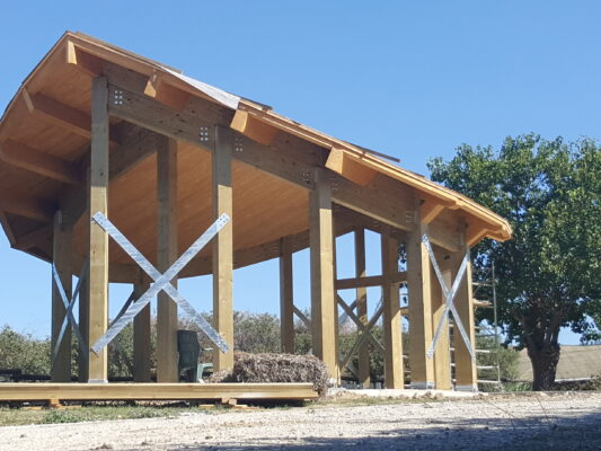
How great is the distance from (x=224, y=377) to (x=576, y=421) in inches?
219

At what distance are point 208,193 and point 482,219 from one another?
211 inches

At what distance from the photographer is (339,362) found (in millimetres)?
22211

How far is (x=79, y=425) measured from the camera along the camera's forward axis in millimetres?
9959

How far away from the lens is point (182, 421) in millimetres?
10256

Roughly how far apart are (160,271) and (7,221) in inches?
313

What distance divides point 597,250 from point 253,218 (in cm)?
1161

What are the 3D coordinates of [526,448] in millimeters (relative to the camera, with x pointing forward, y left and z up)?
(7107, -1672, -1652)

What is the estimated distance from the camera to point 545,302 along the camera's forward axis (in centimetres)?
2865

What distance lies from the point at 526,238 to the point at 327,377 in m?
15.6

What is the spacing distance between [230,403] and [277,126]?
13.8 ft

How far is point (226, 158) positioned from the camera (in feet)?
48.3

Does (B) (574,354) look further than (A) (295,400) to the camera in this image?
Yes

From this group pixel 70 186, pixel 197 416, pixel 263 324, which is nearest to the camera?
pixel 197 416

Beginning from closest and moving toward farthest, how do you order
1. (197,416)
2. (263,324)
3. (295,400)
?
(197,416) < (295,400) < (263,324)

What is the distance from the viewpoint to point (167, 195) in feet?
49.8

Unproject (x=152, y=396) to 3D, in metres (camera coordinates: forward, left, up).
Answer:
(12.67, 1.96, -2.27)

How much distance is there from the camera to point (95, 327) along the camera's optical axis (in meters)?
14.3

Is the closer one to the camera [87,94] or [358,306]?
[87,94]

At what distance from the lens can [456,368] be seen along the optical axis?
1959 cm

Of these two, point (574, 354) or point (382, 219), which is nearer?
point (382, 219)

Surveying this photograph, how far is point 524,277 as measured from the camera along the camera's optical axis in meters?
27.7

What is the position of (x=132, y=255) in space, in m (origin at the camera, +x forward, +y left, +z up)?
(14.33, 2.52, -0.45)
